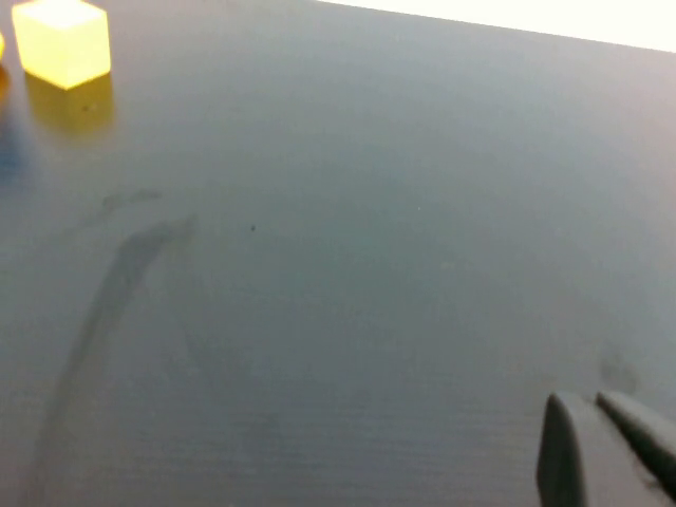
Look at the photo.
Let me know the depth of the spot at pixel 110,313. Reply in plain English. Looks like 259 mm.
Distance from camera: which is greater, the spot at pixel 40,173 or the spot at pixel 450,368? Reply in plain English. I think the spot at pixel 40,173.
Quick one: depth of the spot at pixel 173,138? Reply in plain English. It's about 354 mm away.
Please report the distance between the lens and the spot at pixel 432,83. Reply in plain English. 435 mm or so.
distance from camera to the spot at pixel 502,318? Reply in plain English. 276 mm, roughly.
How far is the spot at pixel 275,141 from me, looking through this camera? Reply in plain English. About 365 mm from the camera.
